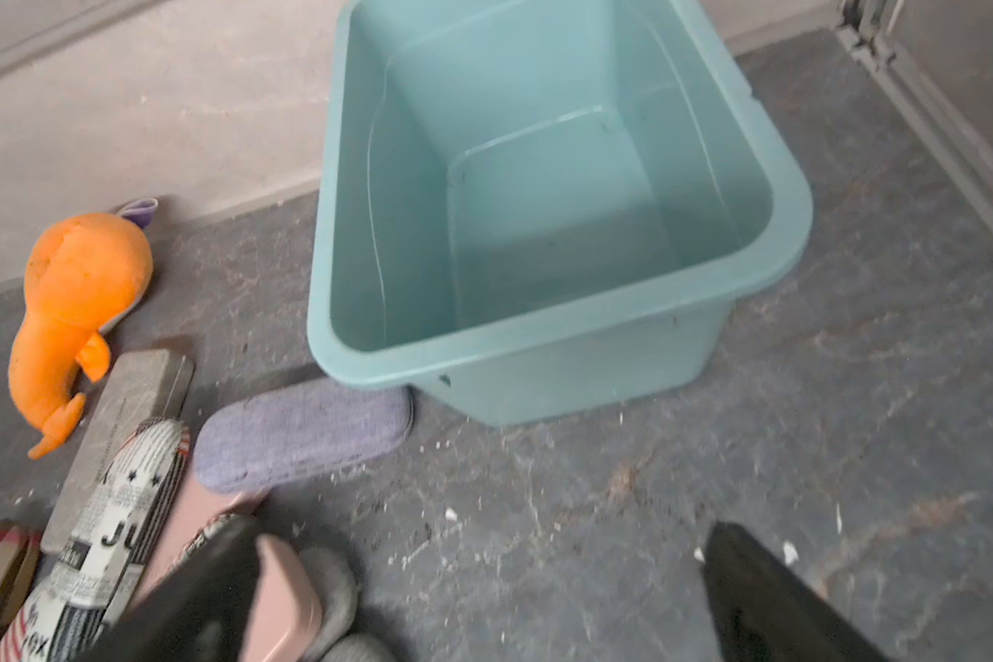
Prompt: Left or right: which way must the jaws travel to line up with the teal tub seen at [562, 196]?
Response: Pretty sure it's right.

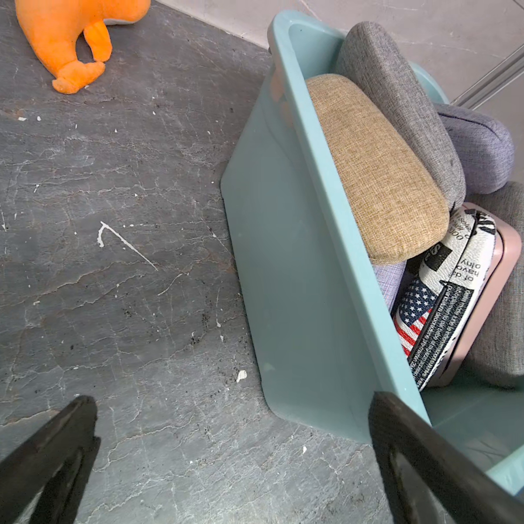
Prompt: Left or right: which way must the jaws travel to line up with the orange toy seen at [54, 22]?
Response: Pretty sure it's left.

